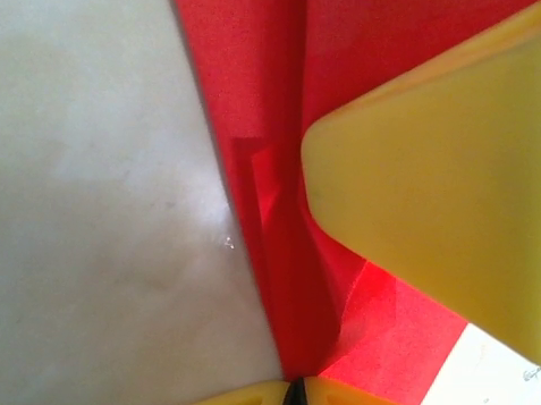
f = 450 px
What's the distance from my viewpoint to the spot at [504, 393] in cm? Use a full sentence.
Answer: The camera is separated from the spot at [504, 393] by 13.4 cm.
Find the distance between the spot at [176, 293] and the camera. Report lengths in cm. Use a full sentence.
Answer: Along the camera's viewing axis, the spot at [176, 293] is 7.2 cm out.
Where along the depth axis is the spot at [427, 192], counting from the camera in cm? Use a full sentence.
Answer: The distance between the lens and the spot at [427, 192] is 4.8 cm.
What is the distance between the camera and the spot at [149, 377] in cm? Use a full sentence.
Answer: In camera coordinates, the spot at [149, 377] has a depth of 7.3 cm.
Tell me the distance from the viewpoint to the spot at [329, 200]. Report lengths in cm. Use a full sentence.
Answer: The spot at [329, 200] sits 6.7 cm from the camera.
